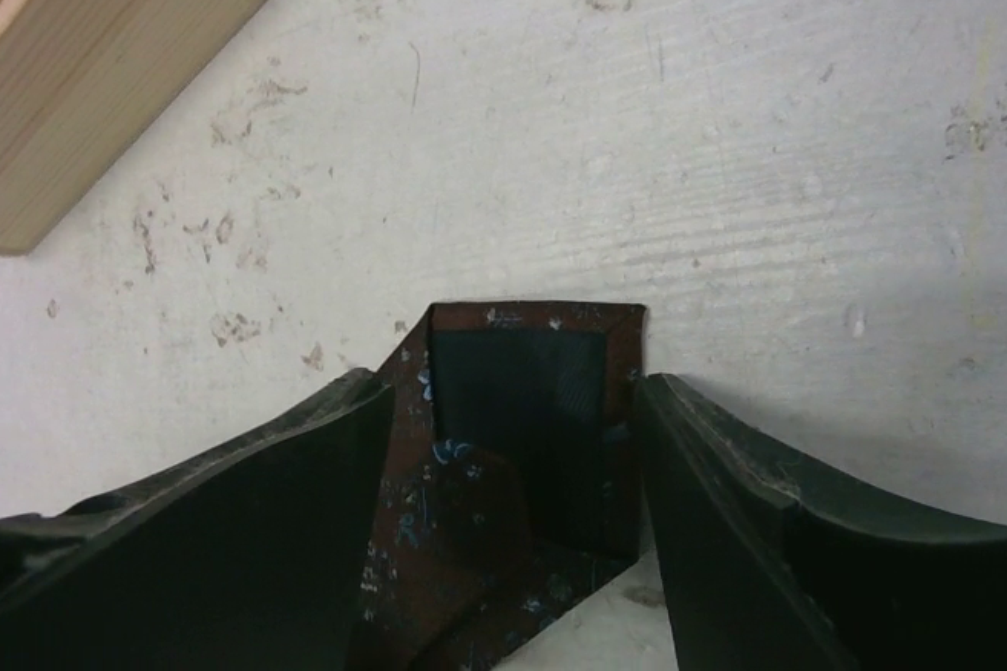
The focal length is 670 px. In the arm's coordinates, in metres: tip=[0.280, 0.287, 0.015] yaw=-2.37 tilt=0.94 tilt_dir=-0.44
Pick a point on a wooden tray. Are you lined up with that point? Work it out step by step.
Wooden tray: at (51, 31)
Where the gripper would land, going straight down: (531, 379)
Error right in the picture ≈ -0.131 m
Error up in the picture ≈ 0.092 m
Picture right, in the arm's axes = (cos(yaw), sin(yaw)) = (cos(-2.37), sin(-2.37)) = (-0.717, -0.697)
Picture up, in the arm's axes = (-sin(yaw), cos(yaw)) = (0.697, -0.717)
Move = error right · picture right + error up · picture up = -0.131 · (-0.717, -0.697) + 0.092 · (0.697, -0.717) = (0.158, 0.025) m
Target = tip + move = (0.280, 0.287) + (0.158, 0.025) = (0.438, 0.312) m
Length of the move = √(0.158² + 0.025²) = 0.160 m
Lined up (within 0.02 m)? 0.160 ≥ 0.02, so no
